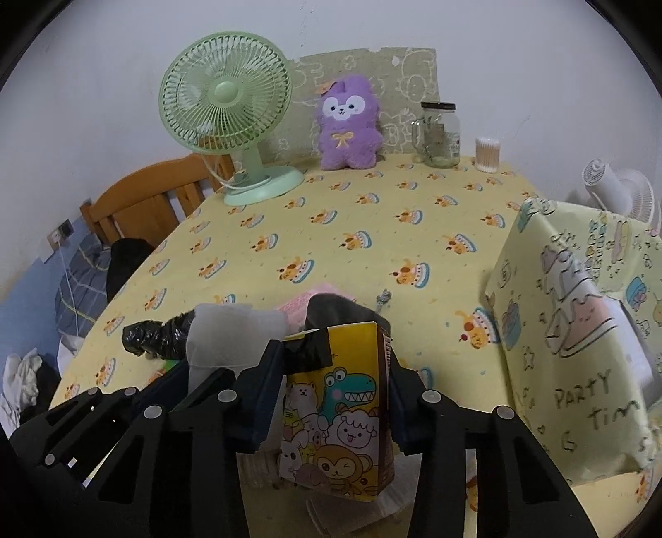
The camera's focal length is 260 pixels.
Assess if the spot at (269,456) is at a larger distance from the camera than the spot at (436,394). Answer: Yes
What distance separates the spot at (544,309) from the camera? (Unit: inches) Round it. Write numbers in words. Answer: Four inches
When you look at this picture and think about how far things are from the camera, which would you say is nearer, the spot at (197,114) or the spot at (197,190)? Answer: The spot at (197,114)
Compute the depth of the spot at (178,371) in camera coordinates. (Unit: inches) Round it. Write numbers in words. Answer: Four inches
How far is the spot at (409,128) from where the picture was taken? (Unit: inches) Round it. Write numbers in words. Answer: Twenty inches
